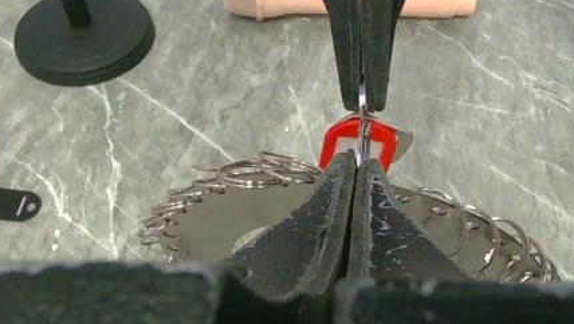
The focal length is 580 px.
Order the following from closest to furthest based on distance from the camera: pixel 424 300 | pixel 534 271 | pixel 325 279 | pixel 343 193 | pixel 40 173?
1. pixel 424 300
2. pixel 325 279
3. pixel 343 193
4. pixel 534 271
5. pixel 40 173

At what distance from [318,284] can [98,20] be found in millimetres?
492

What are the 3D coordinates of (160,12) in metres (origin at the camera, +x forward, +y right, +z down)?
(0.546, -0.114, -0.138)

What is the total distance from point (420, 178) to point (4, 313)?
1.385 feet

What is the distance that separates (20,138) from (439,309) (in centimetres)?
48.4

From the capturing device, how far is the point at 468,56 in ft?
1.680

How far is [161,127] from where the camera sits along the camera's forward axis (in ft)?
1.551

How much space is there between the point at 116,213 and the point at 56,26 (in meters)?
0.185

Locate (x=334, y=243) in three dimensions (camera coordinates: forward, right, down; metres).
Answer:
(0.091, 0.008, 0.012)

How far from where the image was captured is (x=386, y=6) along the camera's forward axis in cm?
14.4

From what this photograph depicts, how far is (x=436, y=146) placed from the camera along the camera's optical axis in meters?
0.457

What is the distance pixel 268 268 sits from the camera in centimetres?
8.1

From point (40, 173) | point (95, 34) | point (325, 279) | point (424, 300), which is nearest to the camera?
point (424, 300)

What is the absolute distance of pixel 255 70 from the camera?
505 millimetres

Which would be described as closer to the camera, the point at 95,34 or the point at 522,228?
the point at 522,228

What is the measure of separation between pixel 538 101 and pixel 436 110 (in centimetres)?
9.5

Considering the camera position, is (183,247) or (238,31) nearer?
(183,247)

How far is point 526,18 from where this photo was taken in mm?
541

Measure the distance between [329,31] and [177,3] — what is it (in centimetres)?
14.5

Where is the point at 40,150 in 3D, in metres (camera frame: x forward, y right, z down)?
(0.464, -0.179, -0.010)

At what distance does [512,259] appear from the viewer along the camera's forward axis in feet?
1.291

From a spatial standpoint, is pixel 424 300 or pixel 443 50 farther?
pixel 443 50

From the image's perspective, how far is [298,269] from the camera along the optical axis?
8.0 centimetres
